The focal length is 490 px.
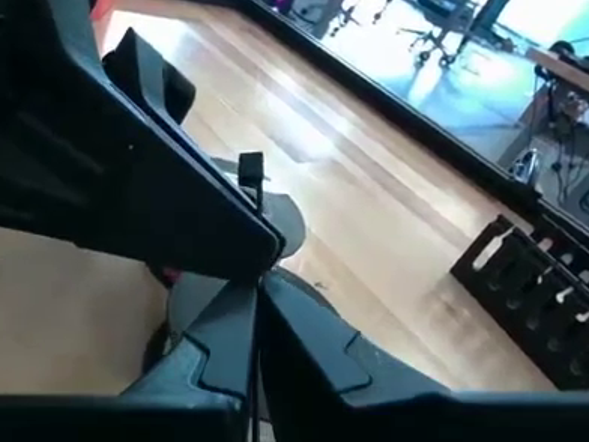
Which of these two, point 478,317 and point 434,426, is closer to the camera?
point 434,426

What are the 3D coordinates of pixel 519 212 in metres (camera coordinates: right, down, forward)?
(0.182, -0.007, 0.434)

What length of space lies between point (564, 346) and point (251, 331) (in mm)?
243

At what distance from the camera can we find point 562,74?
1.763 metres

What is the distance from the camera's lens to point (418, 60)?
12.178ft

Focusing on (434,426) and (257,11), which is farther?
(257,11)

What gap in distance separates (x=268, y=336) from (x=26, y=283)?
0.123 metres

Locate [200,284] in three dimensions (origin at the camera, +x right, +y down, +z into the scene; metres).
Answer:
(-0.033, 0.022, 0.166)

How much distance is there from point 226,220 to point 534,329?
22.6 centimetres

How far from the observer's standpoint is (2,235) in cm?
17.9

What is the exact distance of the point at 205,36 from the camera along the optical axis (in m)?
0.447

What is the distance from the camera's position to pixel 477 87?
12.449 ft

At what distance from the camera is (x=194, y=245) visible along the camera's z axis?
11.1 centimetres

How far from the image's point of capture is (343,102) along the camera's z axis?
46.7cm

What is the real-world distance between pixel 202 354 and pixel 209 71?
35.4 centimetres

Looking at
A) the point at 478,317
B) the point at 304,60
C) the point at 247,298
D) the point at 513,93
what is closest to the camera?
the point at 247,298

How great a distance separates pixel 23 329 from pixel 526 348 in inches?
9.82

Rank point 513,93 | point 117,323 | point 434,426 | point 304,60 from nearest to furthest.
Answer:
point 434,426 → point 117,323 → point 304,60 → point 513,93

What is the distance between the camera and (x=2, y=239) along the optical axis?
177 mm

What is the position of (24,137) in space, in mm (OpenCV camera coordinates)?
(-55, -17, 92)

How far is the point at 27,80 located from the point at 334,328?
0.075 meters

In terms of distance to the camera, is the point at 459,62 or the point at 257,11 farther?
the point at 459,62

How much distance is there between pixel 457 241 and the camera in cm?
34.6
